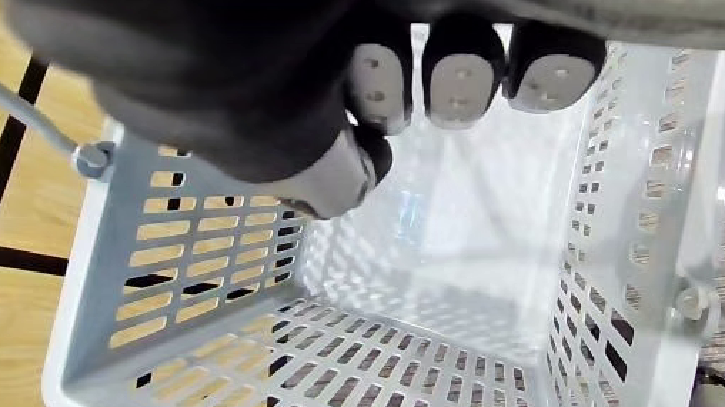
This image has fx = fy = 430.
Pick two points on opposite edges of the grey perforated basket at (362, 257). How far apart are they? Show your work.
True span: about 26.5 cm
Edges: (72, 257), (715, 257)
Span in pixels = 715 - 72 = 643 px
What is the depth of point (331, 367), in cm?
26.4
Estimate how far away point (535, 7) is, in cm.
6.8
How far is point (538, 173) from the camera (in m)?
0.331
